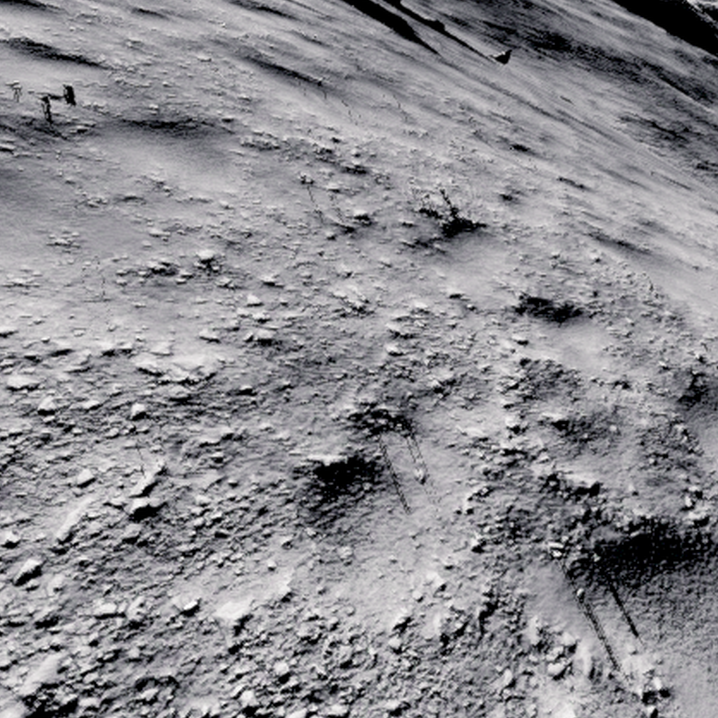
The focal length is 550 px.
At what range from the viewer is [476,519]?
216cm

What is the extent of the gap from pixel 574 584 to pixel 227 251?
2.39 meters

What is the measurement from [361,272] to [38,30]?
3389 mm

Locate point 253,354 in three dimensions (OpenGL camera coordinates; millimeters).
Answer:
(-456, 23, -2561)

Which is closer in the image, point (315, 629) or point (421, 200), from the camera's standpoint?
point (315, 629)

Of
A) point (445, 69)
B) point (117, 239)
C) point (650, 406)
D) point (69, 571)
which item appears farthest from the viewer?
point (445, 69)

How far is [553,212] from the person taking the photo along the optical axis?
219 inches

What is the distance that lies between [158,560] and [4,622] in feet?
1.21

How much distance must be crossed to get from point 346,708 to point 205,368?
4.59 ft

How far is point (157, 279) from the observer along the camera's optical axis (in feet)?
9.18

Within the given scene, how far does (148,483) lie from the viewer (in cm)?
193

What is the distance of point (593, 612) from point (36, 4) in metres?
6.08

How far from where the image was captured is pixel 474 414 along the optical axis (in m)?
2.66

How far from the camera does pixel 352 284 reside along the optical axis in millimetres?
3277

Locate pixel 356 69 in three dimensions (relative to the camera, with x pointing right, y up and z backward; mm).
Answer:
(3, 3841, -7261)

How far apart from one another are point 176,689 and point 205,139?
357cm

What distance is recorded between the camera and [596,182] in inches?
302

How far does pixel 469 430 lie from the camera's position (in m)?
2.56

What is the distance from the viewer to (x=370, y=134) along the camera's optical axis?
5.35 meters

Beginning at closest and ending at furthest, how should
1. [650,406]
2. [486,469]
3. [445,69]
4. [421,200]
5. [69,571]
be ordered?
1. [69,571]
2. [486,469]
3. [650,406]
4. [421,200]
5. [445,69]

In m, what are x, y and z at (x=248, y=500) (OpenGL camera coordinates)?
(-0.37, -0.48, -1.97)

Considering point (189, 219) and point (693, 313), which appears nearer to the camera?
point (189, 219)

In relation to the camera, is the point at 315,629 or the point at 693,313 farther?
the point at 693,313
